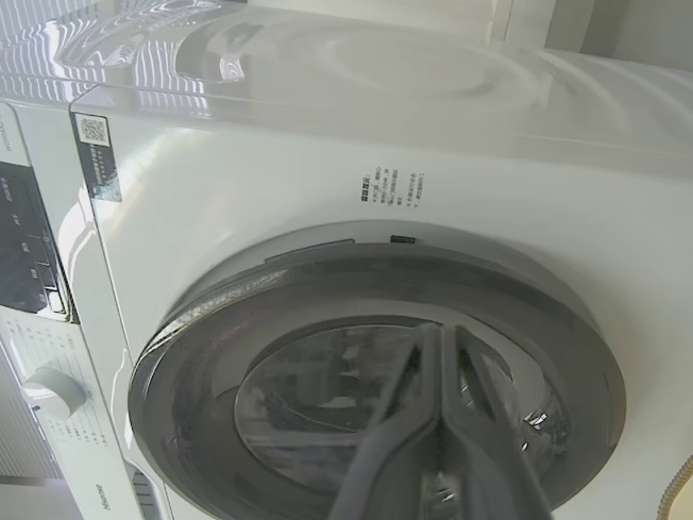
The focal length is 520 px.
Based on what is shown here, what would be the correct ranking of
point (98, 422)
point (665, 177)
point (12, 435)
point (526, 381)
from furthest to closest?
1. point (12, 435)
2. point (98, 422)
3. point (526, 381)
4. point (665, 177)

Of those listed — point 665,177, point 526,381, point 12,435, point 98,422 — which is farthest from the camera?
point 12,435

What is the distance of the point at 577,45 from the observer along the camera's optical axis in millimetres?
1003

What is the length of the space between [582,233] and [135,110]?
34.8cm

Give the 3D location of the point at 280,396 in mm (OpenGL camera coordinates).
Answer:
(-63, -132, -523)

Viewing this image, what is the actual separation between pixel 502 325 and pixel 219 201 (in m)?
0.240

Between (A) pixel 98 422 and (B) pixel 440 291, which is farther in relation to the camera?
(A) pixel 98 422

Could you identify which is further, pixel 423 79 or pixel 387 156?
pixel 423 79

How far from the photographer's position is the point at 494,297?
388 millimetres

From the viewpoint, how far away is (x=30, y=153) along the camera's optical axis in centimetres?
39.5

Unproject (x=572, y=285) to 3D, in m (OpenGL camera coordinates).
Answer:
(0.198, -0.023, -0.437)

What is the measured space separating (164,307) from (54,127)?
0.551 feet

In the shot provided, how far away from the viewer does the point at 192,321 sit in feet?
1.361

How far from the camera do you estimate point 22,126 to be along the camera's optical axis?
38.3 cm

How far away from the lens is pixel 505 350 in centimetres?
43.3

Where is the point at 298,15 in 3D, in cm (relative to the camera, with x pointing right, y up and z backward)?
(-6.0, 30.8, -66.7)

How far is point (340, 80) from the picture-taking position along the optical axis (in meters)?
0.473

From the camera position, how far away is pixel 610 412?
45.9 centimetres

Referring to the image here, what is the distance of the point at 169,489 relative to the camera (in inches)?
24.39

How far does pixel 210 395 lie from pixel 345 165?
0.834 ft

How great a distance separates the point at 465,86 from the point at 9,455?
2.374 meters

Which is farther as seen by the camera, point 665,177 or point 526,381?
point 526,381

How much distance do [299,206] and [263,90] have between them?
98mm
